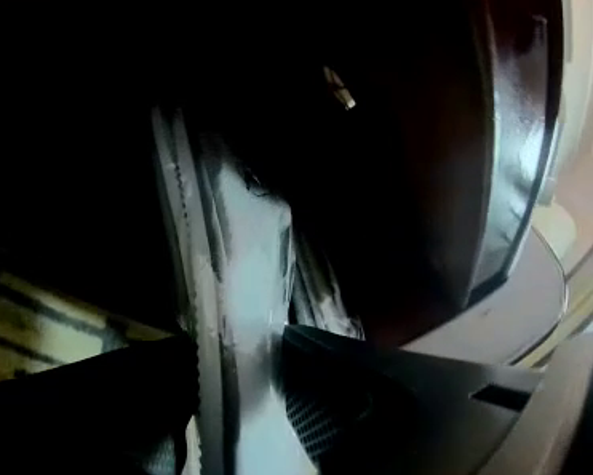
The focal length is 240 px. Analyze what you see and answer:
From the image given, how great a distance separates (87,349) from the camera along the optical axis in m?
0.157

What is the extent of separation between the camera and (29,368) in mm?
104

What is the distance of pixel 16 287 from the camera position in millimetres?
116

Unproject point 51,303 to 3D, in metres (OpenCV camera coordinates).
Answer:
(-0.206, 0.067, 0.142)

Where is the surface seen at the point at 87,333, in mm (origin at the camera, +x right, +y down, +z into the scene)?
(-182, 96, 163)

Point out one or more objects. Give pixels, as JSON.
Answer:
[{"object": "slipper", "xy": [242, 315]}]

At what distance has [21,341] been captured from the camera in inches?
4.18

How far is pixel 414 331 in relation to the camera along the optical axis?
31.3 cm

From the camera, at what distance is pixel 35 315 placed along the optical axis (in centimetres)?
12.5

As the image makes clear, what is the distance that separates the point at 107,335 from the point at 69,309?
4.5 centimetres

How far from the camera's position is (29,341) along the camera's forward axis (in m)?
0.112

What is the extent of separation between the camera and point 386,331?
1.078 feet
